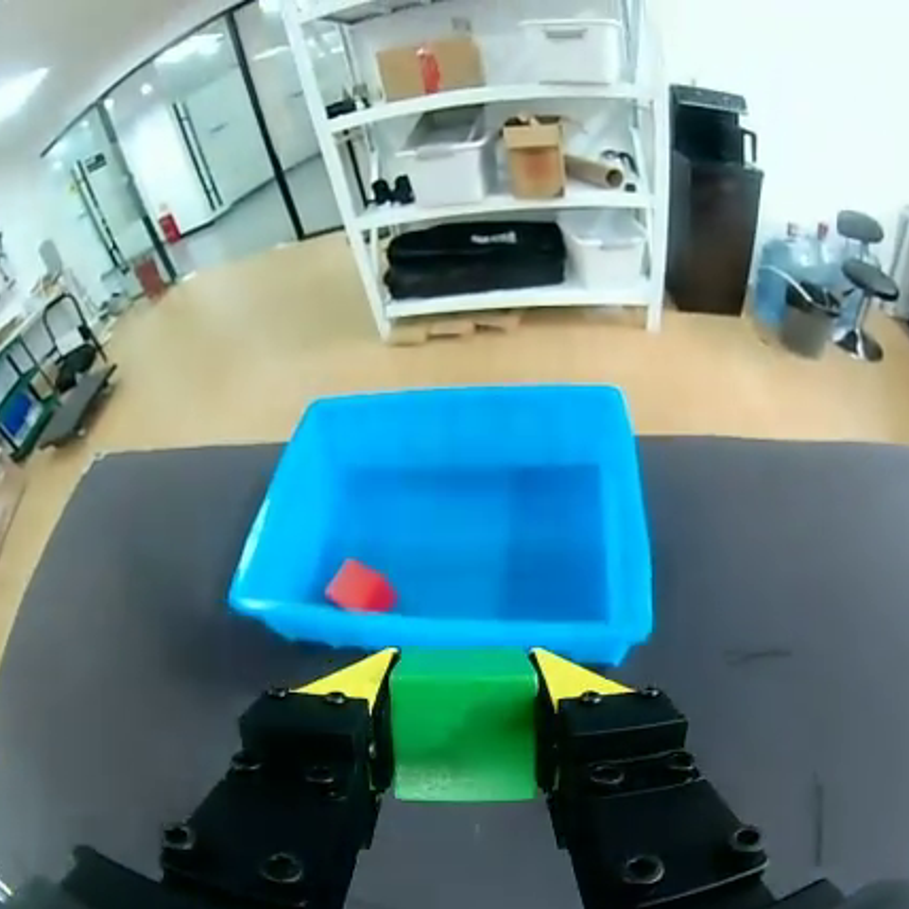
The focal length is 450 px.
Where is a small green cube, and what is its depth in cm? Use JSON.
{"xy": [459, 735], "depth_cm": 9.1}
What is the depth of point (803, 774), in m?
0.174
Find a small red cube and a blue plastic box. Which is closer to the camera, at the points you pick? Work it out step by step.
Small red cube: pixel (357, 587), depth ≈ 26.5 cm
Blue plastic box: pixel (438, 625), depth ≈ 20.2 cm
Comparison: 20.2 < 26.5
Answer: blue plastic box
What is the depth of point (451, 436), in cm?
32.3
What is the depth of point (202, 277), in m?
3.014
